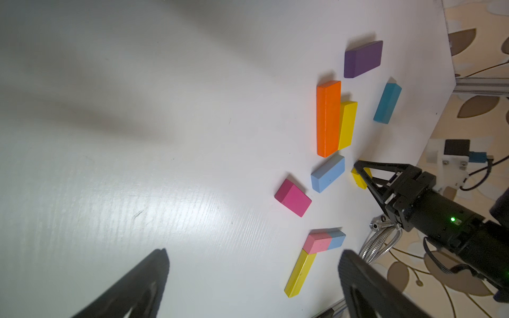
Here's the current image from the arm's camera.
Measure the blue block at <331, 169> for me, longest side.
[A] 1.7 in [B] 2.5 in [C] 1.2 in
B

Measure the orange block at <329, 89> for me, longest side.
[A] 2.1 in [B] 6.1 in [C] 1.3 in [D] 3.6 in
D

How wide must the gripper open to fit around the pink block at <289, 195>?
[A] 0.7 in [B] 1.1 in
B

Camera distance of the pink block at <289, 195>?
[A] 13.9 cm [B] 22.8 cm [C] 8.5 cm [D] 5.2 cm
B

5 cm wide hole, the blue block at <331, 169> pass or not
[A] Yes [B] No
A

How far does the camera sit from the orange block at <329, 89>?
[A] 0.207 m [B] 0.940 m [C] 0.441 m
A

